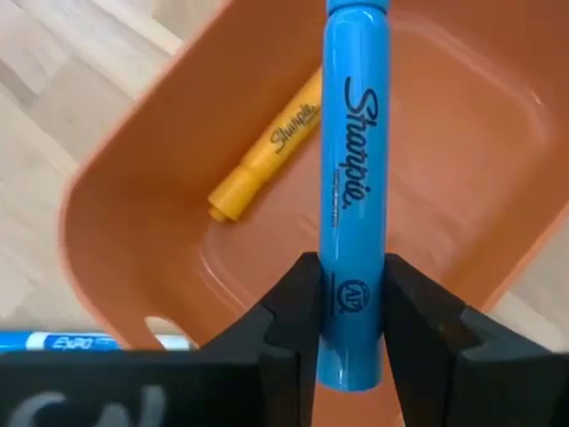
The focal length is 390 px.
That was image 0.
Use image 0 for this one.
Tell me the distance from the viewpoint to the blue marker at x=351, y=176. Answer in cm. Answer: 9.4
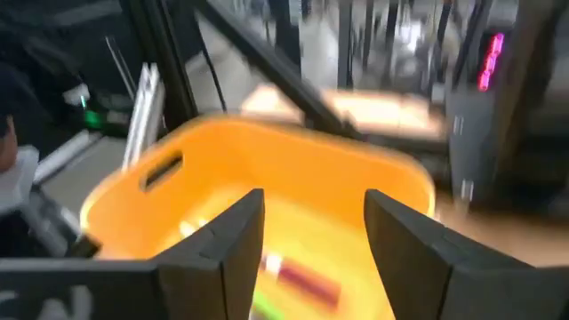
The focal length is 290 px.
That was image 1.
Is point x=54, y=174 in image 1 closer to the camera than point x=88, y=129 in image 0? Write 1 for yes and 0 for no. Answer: 0
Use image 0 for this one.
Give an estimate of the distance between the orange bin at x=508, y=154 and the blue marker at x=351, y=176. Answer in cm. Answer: 13.2
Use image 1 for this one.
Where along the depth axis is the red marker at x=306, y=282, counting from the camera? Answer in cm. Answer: 21.1
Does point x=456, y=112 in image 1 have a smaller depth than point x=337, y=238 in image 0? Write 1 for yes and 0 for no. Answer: 0
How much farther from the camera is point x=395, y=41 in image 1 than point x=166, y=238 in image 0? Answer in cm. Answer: 226.9
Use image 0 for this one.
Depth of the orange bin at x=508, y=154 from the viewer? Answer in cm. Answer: 18.3
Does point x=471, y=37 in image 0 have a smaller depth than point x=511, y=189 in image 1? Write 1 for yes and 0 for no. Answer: 1
